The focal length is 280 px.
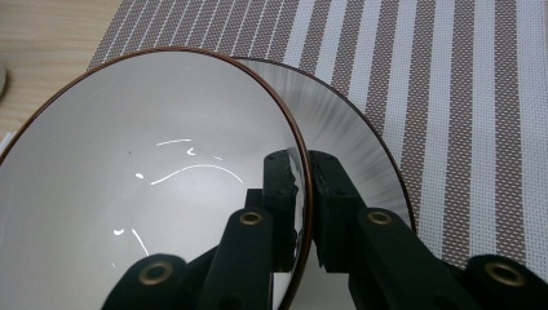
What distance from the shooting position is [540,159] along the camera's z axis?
0.452 feet

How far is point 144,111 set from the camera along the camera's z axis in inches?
4.44

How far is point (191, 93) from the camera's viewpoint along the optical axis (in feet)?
0.349

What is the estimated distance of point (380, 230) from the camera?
64mm

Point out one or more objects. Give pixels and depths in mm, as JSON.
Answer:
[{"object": "bowl", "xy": [129, 194], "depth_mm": 134}, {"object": "plate beneath", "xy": [349, 136], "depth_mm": 118}]

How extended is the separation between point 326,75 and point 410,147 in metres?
0.066

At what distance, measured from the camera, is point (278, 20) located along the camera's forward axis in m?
0.197

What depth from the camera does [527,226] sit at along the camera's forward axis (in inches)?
5.09

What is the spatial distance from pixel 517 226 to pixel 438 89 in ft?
0.259

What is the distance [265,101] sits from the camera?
0.301ft

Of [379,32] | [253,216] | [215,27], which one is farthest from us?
[215,27]

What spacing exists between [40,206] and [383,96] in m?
0.167

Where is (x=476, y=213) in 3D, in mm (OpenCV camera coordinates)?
(98, 29, 135)

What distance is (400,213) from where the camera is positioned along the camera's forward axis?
3.74 inches

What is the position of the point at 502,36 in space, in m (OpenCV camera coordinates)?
(0.133, -0.069, 0.163)

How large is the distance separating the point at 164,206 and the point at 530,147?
0.187 metres

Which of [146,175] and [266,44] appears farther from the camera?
[266,44]

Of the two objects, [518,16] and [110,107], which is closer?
[110,107]
